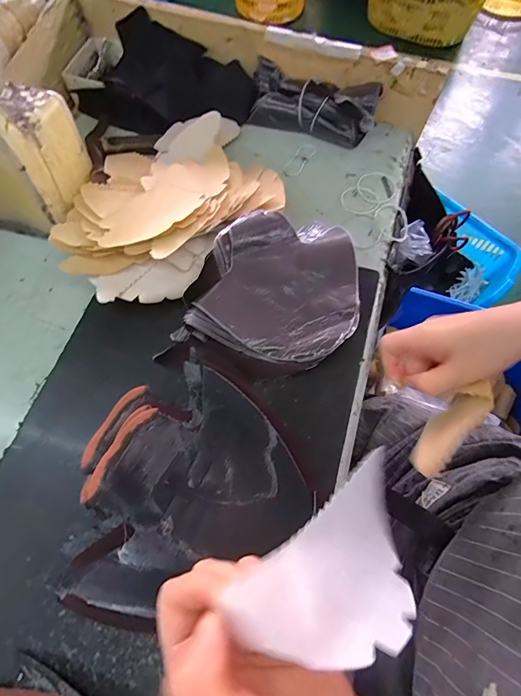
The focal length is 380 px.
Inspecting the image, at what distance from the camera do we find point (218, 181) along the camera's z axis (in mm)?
447

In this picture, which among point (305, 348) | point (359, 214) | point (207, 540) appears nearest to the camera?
point (207, 540)

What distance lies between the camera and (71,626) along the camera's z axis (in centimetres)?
29.7

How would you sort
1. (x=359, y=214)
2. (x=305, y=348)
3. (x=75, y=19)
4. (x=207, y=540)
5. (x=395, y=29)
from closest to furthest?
(x=207, y=540) → (x=305, y=348) → (x=359, y=214) → (x=75, y=19) → (x=395, y=29)

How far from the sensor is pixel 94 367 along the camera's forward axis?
396 mm

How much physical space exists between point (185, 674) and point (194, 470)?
183 millimetres

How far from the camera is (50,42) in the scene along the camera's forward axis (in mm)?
511

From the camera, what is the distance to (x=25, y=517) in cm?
33.3

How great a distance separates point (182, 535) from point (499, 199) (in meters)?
1.70

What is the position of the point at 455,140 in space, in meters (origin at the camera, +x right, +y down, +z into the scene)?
(0.837, -0.890, 1.625)

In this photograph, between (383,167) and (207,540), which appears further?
(383,167)

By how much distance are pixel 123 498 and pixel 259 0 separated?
2351mm

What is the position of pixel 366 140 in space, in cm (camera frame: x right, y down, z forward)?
(15.2, -29.6, 54.1)

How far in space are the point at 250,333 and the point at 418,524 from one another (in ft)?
0.80

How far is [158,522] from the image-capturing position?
1.009ft

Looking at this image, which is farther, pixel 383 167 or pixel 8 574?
pixel 383 167

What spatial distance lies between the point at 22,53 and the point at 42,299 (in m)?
0.34

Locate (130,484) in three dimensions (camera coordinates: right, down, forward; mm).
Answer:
(-107, 111, 310)

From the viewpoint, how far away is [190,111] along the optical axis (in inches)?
20.76

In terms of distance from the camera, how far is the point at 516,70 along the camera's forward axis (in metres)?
1.96

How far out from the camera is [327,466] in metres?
0.35

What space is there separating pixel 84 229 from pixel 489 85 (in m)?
2.19

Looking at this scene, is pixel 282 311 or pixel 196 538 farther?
pixel 282 311
